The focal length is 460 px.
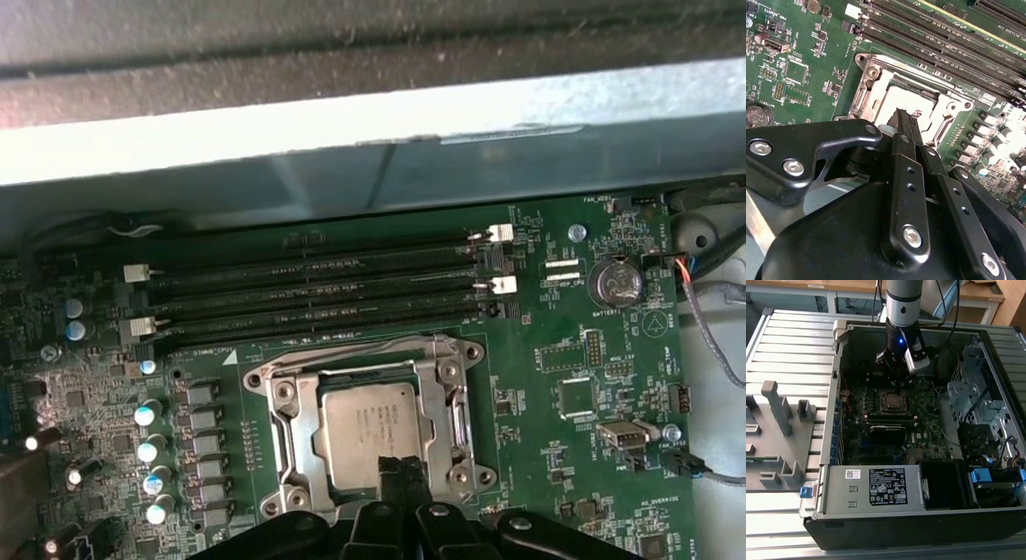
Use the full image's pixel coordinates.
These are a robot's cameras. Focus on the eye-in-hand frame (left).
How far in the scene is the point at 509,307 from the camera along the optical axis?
18.4 centimetres

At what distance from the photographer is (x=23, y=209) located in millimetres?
128

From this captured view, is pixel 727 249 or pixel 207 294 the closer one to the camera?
pixel 207 294

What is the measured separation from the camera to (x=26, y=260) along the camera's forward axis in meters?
0.157

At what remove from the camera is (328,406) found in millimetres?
190

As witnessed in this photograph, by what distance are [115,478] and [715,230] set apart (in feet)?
0.979

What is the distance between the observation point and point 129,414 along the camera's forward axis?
0.632ft

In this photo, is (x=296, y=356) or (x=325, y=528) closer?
(x=325, y=528)

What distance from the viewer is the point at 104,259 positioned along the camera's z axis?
0.190 meters

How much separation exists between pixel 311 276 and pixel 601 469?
0.156 meters

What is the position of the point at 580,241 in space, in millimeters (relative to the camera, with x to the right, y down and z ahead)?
(91, -20, 202)

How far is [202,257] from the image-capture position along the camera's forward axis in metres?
0.192

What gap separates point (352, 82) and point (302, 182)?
0.084m

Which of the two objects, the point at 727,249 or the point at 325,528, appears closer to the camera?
the point at 325,528

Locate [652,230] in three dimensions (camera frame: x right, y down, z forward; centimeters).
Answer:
(12.5, -2.5, 20.5)

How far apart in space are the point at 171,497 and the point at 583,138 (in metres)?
0.203

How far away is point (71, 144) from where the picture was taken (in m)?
0.046
